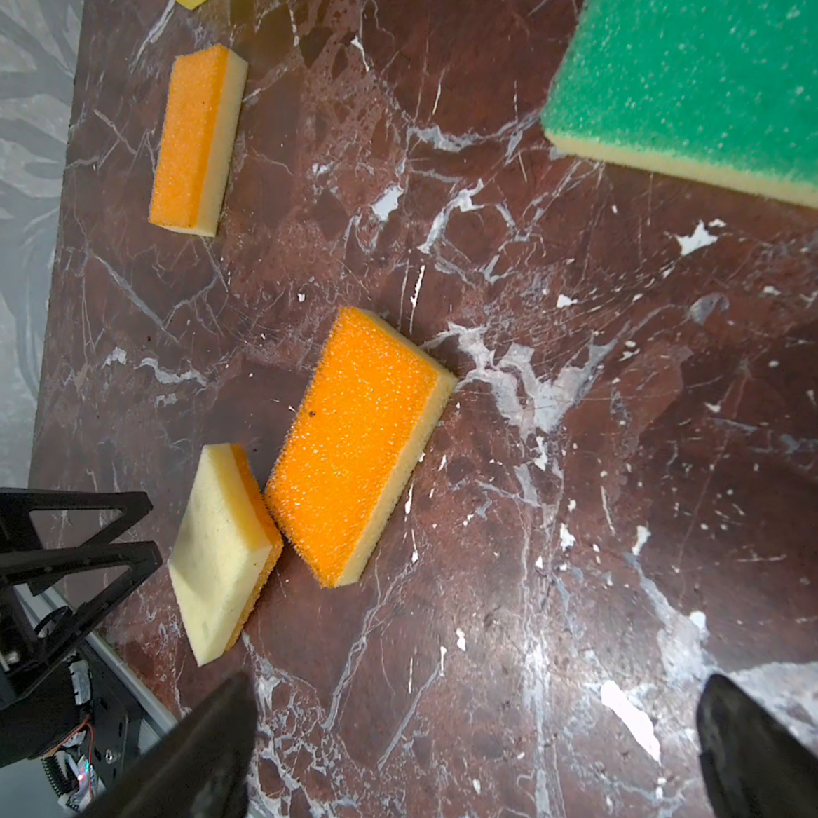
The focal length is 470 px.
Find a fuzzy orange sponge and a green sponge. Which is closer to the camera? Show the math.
Fuzzy orange sponge: pixel (378, 392), depth ≈ 21.9 cm
Green sponge: pixel (790, 100), depth ≈ 13.4 cm
Compare the depths: 13.4 < 21.9
Closer to the camera: green sponge
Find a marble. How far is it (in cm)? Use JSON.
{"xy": [794, 448], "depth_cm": 14.6}
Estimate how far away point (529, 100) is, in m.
0.205
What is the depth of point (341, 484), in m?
0.230
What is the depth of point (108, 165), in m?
0.475
